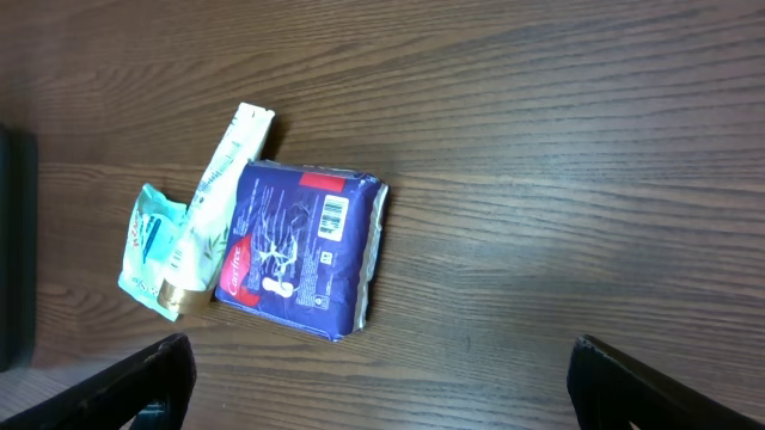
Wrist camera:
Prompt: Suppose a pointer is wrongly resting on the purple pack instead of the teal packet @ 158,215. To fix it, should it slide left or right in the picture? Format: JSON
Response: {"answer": "left"}

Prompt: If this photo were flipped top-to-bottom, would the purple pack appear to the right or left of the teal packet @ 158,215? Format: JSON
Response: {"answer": "right"}

